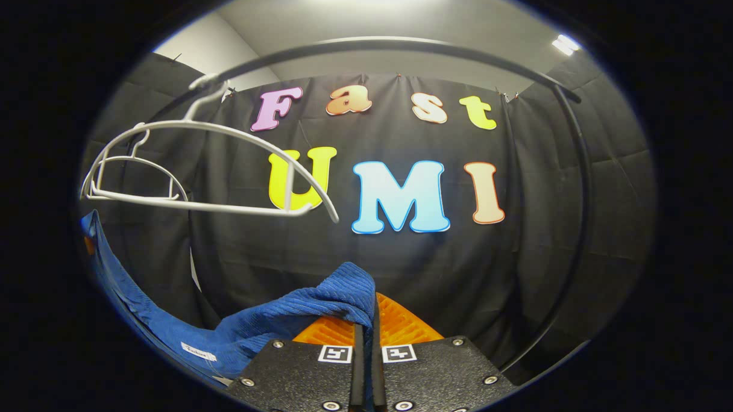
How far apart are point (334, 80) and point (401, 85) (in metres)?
0.396

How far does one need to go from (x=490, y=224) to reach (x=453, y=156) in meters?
0.356

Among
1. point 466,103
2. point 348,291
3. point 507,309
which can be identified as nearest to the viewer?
point 348,291

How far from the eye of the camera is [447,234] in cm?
65.5

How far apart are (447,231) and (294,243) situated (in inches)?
21.94

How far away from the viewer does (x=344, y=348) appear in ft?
0.207

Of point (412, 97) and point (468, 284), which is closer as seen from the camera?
point (468, 284)

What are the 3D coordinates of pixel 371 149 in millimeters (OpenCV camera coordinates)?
(18, -263, 756)

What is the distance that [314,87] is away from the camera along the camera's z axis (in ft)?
2.921

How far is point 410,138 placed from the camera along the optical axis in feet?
2.497

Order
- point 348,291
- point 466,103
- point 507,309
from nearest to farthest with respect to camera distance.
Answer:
point 348,291, point 507,309, point 466,103

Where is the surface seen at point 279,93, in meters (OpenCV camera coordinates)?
(-0.516, -0.754, 0.875)

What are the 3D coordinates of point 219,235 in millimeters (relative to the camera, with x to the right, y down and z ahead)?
(-643, 147, 654)

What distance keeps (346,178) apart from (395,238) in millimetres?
310

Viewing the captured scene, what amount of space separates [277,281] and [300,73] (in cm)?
273.9

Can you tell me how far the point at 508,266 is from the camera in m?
0.632

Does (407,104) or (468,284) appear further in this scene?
(407,104)

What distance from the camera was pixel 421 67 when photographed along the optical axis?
169.8cm

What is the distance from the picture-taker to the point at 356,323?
0.093 meters

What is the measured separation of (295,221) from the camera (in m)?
0.673

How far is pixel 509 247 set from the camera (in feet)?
2.122

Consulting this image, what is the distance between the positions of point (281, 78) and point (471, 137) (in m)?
2.655

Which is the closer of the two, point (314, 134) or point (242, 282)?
point (242, 282)
